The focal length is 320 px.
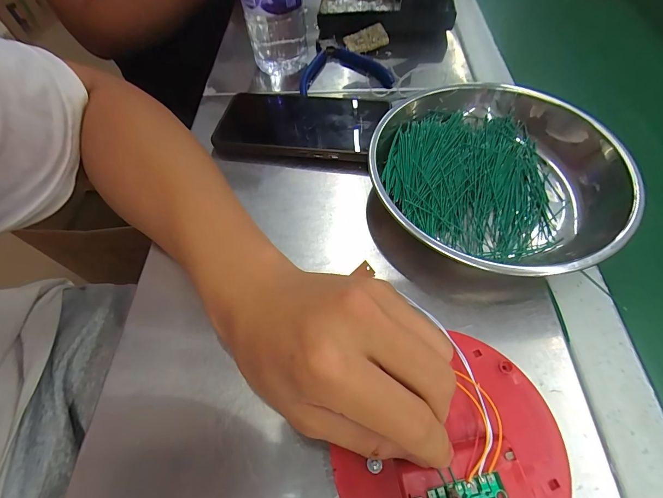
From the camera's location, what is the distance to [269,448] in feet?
1.26

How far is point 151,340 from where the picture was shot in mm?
358

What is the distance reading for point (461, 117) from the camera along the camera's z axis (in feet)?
0.97

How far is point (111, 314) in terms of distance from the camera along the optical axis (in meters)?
0.35

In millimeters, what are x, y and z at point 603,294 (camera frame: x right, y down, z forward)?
(186, 31, 221)

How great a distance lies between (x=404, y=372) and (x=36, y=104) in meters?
0.28

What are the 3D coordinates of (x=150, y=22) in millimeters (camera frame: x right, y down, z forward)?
(-353, -440, 627)

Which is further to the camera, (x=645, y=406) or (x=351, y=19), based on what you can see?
(x=351, y=19)

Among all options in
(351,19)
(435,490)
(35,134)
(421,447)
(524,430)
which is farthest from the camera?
(351,19)

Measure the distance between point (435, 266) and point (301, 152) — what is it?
154 mm

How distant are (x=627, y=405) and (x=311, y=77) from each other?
391mm

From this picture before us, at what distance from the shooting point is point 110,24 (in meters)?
0.66

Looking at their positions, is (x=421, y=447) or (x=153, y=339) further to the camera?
(x=153, y=339)

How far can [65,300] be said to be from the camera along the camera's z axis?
370mm

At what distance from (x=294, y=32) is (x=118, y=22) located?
53.4 cm

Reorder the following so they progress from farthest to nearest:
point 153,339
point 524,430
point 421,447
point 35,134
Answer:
point 153,339
point 35,134
point 524,430
point 421,447

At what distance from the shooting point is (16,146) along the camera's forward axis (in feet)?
0.69

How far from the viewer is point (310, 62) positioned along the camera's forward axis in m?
0.38

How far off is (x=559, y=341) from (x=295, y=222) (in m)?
0.20

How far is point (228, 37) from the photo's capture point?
23.41 inches

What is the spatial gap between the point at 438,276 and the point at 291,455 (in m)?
0.28

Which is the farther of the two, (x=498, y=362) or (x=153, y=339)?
(x=153, y=339)

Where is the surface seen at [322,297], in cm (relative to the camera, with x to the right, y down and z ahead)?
(-0.4, 2.2, 14.6)
